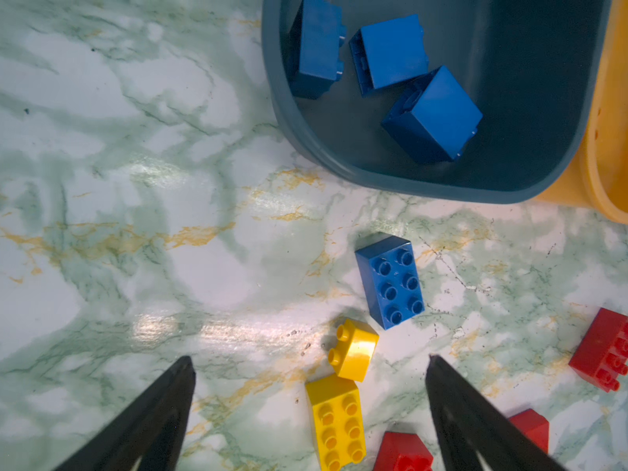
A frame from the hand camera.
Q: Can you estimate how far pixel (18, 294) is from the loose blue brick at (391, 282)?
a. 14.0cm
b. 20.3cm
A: b.
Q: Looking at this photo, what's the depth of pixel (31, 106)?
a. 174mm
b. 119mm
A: b.
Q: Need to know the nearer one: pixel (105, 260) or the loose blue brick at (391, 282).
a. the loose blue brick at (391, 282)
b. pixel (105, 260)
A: b.
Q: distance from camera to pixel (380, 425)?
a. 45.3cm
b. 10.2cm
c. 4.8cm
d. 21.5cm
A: d.
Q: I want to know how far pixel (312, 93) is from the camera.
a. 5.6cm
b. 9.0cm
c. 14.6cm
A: c.
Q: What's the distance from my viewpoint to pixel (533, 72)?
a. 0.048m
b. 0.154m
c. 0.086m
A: b.
